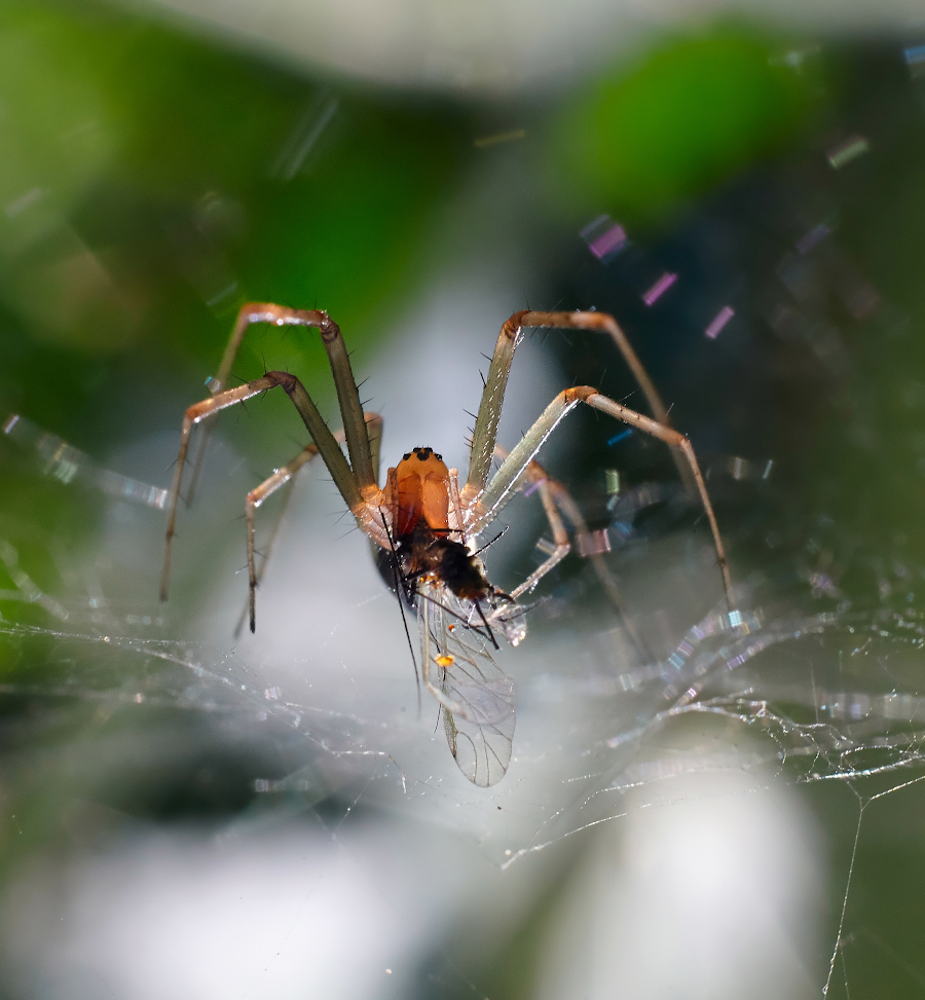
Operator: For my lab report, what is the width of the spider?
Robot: About 14mm.
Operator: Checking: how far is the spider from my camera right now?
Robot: About 21mm.
